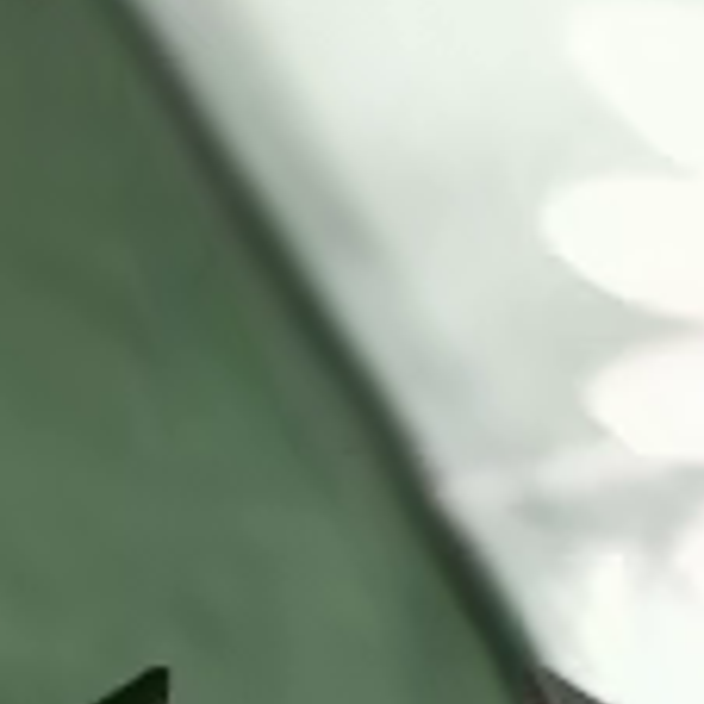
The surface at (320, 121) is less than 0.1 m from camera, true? no
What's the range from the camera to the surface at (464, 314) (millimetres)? 185
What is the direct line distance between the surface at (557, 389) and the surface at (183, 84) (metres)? 0.063
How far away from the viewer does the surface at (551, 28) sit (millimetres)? 161
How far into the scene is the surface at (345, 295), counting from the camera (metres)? 0.192
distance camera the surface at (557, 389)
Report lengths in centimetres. 18.2
